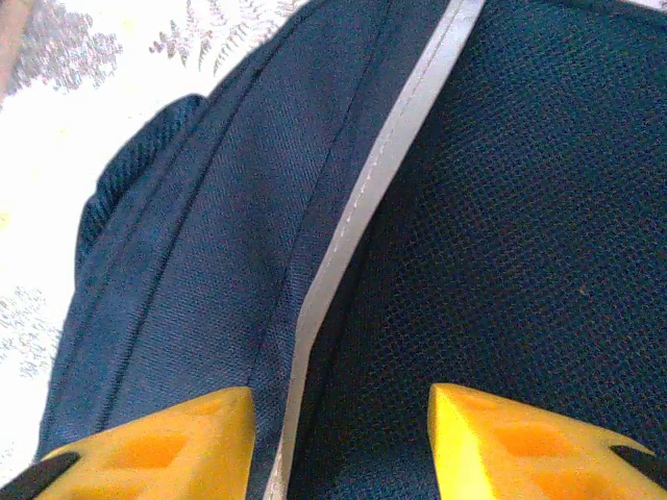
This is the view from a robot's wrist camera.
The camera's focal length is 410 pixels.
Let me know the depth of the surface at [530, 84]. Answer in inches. 4.3
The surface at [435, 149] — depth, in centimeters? 10.9
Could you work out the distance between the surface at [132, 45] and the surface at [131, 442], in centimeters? 32.3
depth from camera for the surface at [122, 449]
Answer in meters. 0.066
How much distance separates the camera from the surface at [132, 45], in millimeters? 303
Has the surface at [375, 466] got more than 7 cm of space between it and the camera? Yes
